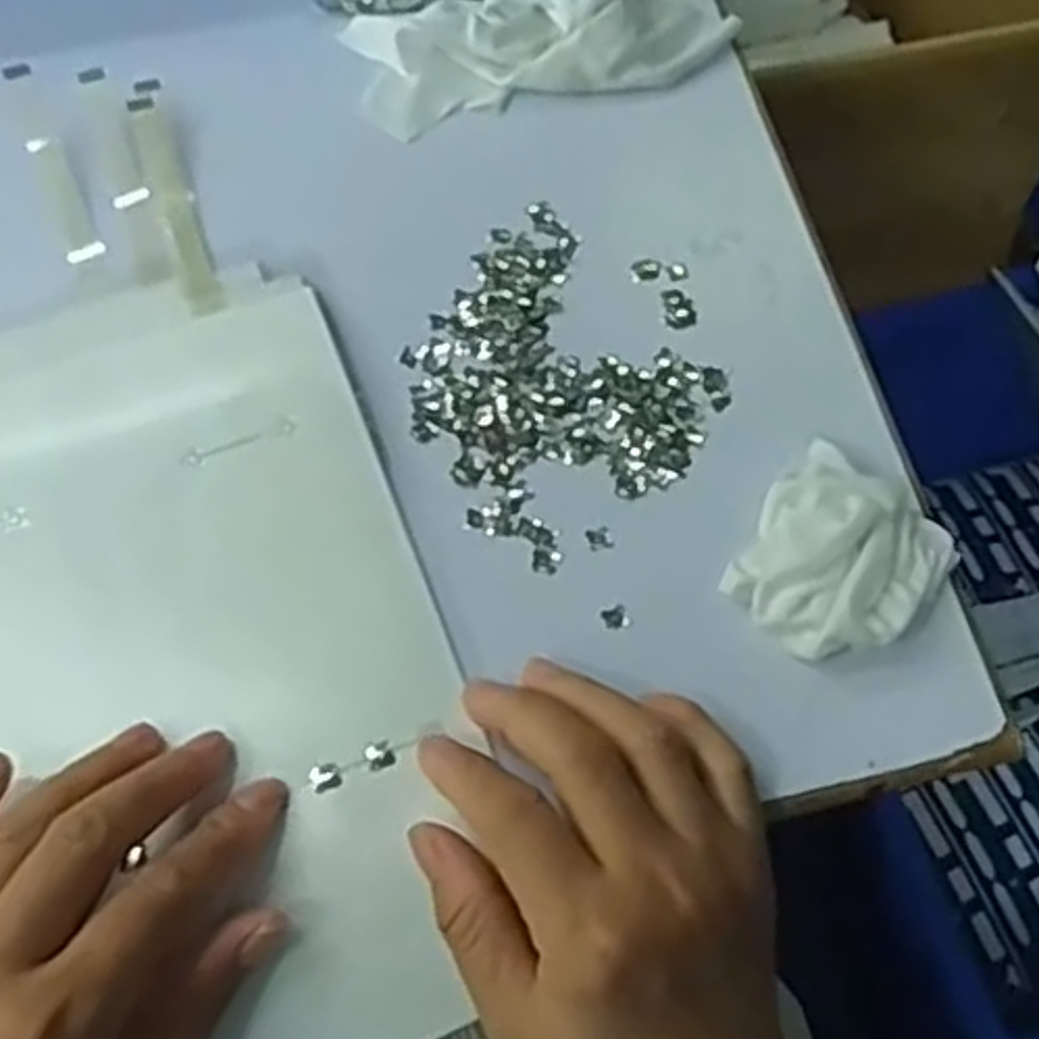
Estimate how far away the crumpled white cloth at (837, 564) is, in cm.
39.5
